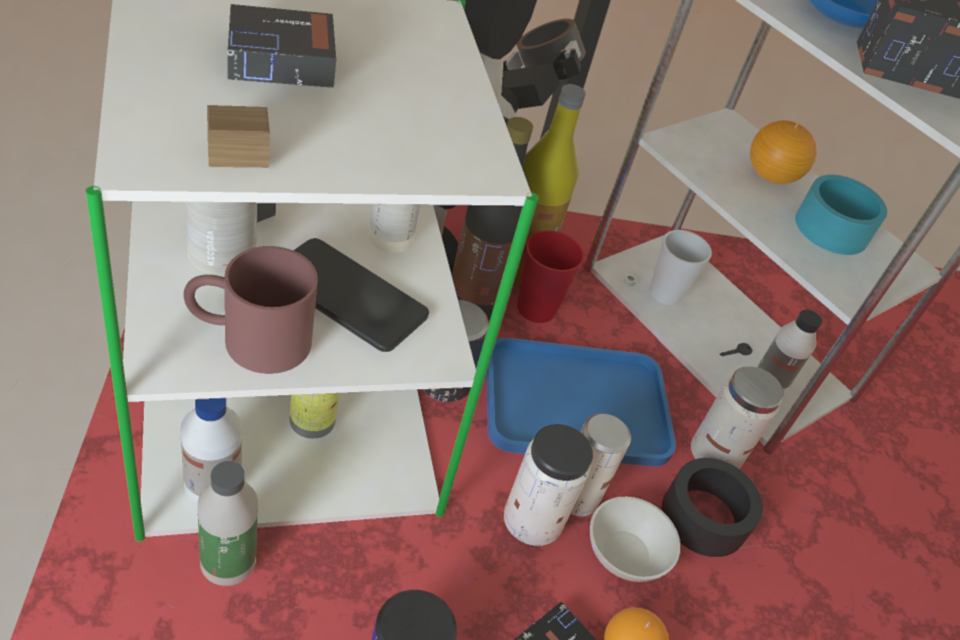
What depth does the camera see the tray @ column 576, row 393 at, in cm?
about 121.5 cm
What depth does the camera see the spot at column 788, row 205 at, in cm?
about 117.8 cm
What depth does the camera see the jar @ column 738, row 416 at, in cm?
about 109.1 cm
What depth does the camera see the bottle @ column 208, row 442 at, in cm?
about 92.9 cm
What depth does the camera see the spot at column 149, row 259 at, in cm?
about 91.9 cm
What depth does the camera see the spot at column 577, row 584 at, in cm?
about 102.9 cm
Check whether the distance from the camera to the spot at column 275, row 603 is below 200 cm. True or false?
true
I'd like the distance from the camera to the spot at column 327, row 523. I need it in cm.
about 102.3 cm
